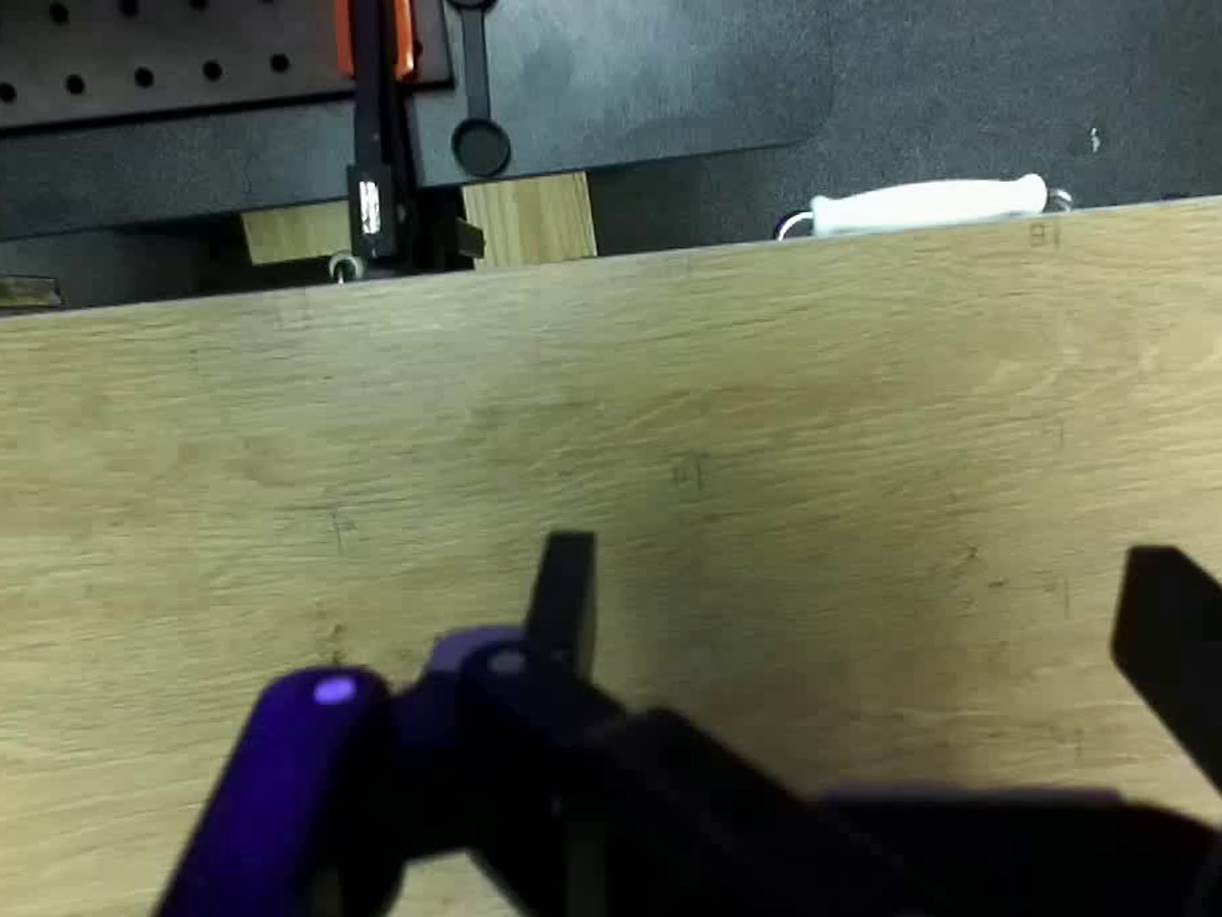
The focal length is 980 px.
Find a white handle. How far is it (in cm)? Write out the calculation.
Pixel: (941, 202)
Endpoints: (812, 216), (1046, 192)
Size in the image = √((1046 - 812)² + (216 - 192)²) = 235 px
Actual size ≈ 9.1 cm
Distance = focal length · actual size / size in the image = 980 · 9.1 / 235 = 37.9 cm
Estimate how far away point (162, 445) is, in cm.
32.9
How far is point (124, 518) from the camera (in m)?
0.332
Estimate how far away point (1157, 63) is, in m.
1.218
